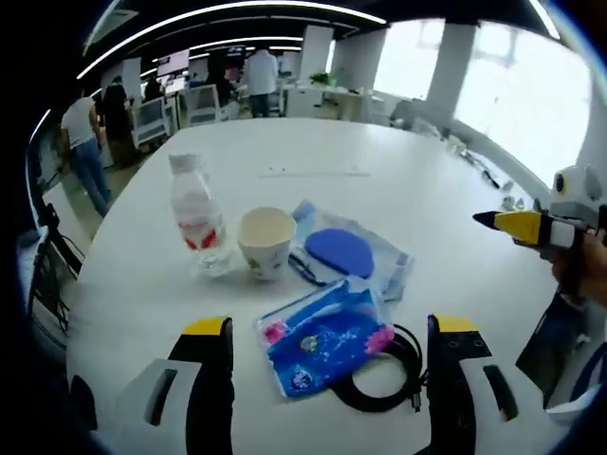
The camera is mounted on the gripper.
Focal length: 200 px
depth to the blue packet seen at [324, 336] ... 19.3cm
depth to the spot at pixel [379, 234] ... 35.8cm
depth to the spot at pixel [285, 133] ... 69.7cm
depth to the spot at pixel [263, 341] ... 20.3cm
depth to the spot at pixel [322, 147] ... 62.2cm
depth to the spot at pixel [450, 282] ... 29.6cm
